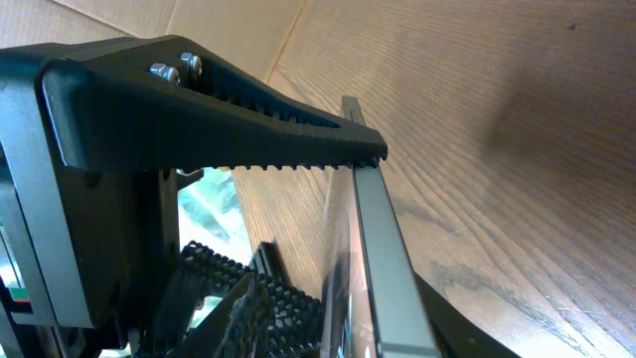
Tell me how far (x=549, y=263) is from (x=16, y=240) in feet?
0.767

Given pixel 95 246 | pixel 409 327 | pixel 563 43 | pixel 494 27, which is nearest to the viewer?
pixel 409 327

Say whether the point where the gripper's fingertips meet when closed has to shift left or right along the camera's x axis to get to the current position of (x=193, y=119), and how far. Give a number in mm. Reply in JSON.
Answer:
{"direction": "left", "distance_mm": 25}

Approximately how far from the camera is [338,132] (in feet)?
0.322

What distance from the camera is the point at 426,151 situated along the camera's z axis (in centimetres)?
28.5

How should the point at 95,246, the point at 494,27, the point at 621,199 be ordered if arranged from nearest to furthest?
the point at 95,246 → the point at 621,199 → the point at 494,27

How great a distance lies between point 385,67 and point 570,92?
202mm

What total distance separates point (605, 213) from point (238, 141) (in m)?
0.200

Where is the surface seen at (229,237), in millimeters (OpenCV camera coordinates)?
(-244, 170, 916)

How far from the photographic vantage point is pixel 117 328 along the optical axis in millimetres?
105

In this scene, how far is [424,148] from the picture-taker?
0.942 ft

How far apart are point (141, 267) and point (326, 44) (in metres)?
0.480

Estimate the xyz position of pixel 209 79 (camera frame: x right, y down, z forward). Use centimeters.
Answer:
(-3.4, -3.1, 10.2)

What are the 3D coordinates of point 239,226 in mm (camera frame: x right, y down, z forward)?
(-211, 138, 907)

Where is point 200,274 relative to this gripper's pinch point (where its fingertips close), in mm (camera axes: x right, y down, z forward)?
(-49, 7, 44)

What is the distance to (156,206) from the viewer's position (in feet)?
0.365

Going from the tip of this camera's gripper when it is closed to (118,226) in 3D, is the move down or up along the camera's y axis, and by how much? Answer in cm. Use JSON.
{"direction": "up", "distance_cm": 2.1}

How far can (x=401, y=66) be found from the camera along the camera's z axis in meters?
0.344

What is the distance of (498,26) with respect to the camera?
0.256 meters

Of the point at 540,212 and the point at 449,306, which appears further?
the point at 540,212

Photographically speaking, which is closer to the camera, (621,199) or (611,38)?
(621,199)

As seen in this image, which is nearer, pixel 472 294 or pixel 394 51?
pixel 472 294

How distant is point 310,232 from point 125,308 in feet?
1.006

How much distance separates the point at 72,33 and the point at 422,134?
0.643 meters

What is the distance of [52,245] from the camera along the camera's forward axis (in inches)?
2.65

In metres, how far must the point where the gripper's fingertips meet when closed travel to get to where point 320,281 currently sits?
0.280

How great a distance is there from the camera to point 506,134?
0.228 m
